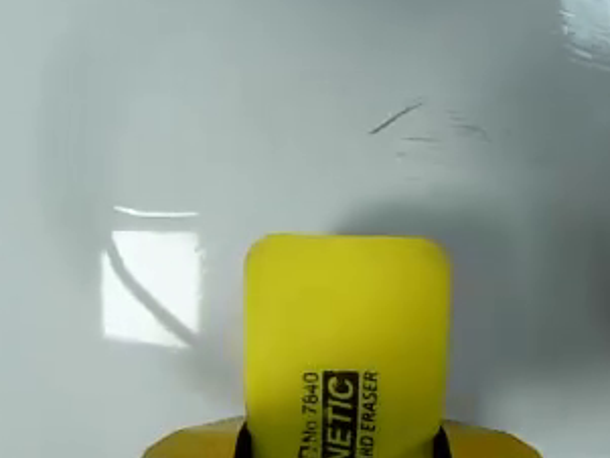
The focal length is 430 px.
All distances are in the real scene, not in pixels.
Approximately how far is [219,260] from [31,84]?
5.17 inches

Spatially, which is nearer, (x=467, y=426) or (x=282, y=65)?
(x=467, y=426)

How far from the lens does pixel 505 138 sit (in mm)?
150

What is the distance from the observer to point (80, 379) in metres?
0.168

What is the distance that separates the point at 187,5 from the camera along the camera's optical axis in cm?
16.1

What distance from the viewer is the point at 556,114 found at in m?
0.148

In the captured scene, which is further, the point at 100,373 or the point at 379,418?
the point at 100,373

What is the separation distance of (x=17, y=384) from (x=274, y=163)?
17.2 cm

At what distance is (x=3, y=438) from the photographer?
175mm

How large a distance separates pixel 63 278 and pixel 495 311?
0.182 m

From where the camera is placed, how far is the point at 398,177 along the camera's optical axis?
0.506 ft

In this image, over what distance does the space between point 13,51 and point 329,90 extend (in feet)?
0.550

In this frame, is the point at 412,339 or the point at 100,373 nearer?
the point at 412,339

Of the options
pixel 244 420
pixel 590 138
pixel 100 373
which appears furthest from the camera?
pixel 100 373

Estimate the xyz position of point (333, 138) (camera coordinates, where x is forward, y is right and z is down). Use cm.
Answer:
(15.6, 1.0, -3.4)

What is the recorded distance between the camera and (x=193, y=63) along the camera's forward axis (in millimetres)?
161

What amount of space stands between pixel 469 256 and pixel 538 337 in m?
0.046

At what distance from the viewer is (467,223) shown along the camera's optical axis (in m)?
0.152

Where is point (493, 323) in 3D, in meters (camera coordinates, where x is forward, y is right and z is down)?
(0.151, 0.073, 0.037)

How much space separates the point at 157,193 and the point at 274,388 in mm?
102

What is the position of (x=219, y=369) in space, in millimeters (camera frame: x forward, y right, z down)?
(161, -35, 55)

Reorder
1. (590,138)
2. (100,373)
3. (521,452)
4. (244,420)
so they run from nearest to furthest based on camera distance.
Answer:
1. (521,452)
2. (244,420)
3. (590,138)
4. (100,373)

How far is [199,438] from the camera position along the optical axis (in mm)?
86
